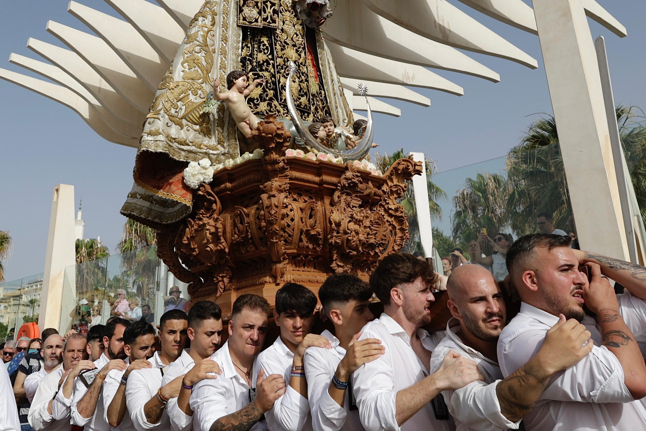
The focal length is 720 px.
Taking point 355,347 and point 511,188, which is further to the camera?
point 511,188

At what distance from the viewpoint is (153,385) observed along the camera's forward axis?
4824mm

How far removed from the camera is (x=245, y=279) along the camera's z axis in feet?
25.8

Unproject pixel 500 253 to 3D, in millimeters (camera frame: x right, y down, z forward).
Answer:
(2431, 500, 10099)

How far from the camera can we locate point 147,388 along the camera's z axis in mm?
4742

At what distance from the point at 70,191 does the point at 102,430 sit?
14192mm

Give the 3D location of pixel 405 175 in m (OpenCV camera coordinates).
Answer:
(0.94, -0.47, 8.33)

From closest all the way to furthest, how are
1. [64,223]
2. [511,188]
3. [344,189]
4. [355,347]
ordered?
1. [355,347]
2. [344,189]
3. [511,188]
4. [64,223]

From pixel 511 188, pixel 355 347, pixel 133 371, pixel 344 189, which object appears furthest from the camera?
pixel 511 188

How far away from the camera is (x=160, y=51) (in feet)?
44.8

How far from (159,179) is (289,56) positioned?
2.33m

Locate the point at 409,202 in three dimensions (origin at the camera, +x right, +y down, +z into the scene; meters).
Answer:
(1.58, -0.27, 13.42)

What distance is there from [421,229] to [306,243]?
480 cm

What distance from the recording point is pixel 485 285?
302 centimetres

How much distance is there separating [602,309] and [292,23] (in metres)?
7.28

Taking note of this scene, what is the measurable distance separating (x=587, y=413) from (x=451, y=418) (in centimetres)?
82

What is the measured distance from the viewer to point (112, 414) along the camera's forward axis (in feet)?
16.4

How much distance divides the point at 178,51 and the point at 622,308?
6666 mm

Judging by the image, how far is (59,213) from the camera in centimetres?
1843

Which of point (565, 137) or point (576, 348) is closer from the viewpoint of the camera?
point (576, 348)

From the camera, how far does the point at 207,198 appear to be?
7.99m

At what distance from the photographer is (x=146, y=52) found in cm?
1434

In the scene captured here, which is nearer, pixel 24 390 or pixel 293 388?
pixel 293 388
